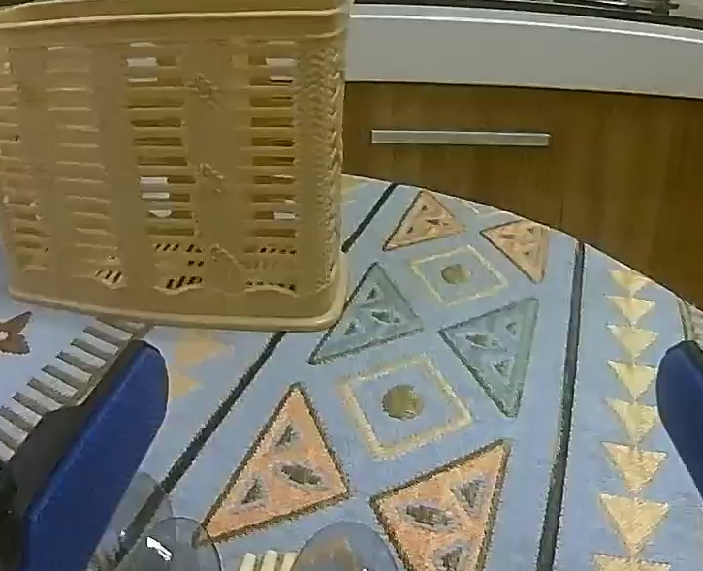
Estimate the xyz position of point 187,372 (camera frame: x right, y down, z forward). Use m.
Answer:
(-0.073, 0.040, 0.257)

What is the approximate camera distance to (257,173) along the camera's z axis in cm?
24.1

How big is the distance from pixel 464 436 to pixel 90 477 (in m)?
0.170

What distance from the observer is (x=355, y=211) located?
1.268 feet

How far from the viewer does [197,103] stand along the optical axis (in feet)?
0.732

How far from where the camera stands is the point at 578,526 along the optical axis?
187 mm

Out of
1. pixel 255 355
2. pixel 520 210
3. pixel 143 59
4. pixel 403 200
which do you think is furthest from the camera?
pixel 520 210

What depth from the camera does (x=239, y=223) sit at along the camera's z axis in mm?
255

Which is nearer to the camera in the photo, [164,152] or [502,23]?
[164,152]

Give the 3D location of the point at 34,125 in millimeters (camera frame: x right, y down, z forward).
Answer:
(-145, -65, 235)

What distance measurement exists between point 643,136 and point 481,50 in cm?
16.9

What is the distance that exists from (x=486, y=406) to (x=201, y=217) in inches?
5.71

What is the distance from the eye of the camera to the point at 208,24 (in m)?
0.205

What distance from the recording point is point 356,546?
0.613 feet

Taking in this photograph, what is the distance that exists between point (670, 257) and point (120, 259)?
49.9 centimetres

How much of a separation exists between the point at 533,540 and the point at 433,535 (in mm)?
34

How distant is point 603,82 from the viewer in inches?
16.65

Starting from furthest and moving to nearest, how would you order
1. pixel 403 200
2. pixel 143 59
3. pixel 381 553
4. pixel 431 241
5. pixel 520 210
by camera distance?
pixel 520 210
pixel 403 200
pixel 431 241
pixel 143 59
pixel 381 553

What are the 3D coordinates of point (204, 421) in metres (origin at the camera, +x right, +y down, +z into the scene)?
(-0.060, 0.056, 0.234)

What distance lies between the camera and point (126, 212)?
255 mm

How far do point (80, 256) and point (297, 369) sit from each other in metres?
0.120

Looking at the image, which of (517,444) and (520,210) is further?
(520,210)

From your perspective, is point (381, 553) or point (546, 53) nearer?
point (381, 553)
